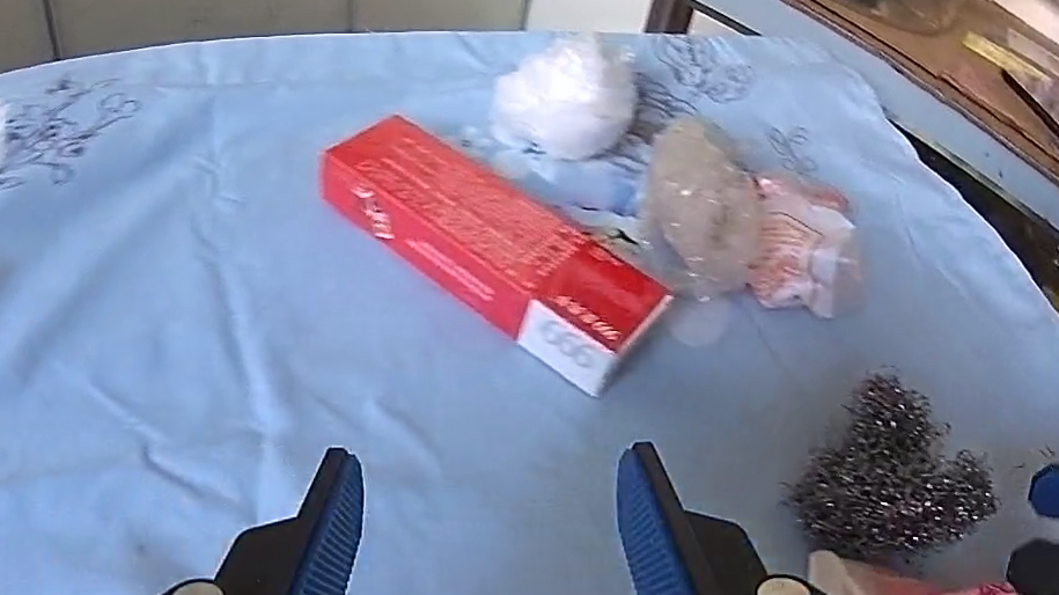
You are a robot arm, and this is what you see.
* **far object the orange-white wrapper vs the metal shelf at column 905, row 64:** The metal shelf
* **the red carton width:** 1.9 inches
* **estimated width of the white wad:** 2.6 inches
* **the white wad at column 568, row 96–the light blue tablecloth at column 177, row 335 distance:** 7.3 inches
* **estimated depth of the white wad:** 11.8 inches
